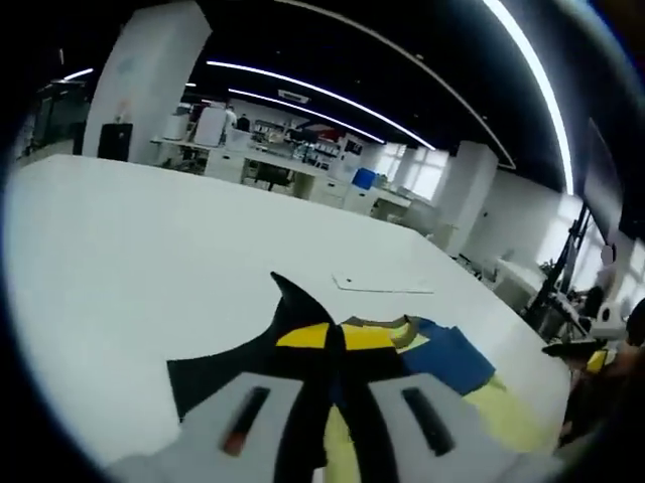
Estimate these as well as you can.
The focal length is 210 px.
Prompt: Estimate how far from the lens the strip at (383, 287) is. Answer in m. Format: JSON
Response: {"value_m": 0.458}

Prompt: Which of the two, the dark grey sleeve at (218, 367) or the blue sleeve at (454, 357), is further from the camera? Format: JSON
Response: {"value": "blue sleeve"}

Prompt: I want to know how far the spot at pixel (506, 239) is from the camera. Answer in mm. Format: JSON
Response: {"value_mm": 3588}

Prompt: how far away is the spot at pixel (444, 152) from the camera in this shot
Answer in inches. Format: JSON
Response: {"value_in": 201.3}

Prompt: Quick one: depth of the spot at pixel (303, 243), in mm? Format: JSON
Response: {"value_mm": 536}

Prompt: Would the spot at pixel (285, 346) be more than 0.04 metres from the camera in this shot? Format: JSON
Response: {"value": true}

